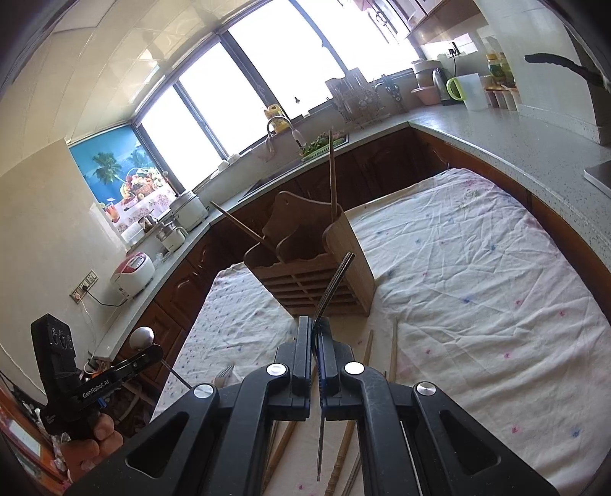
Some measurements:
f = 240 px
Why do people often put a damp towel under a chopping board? It stops the board from sliding around while they cut.
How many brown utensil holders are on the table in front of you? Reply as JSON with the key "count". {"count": 1}
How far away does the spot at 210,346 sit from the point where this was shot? About 453 millimeters.
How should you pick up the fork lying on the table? Grip it by the handle
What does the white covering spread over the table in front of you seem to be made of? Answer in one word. Fabric
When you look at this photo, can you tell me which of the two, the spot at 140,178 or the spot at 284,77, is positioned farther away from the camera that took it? The spot at 140,178.
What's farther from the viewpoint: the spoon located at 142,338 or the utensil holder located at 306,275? The utensil holder.
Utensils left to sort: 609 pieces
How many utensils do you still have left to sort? There are 609 pieces left to sort.
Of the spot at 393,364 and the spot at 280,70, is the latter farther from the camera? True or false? True.
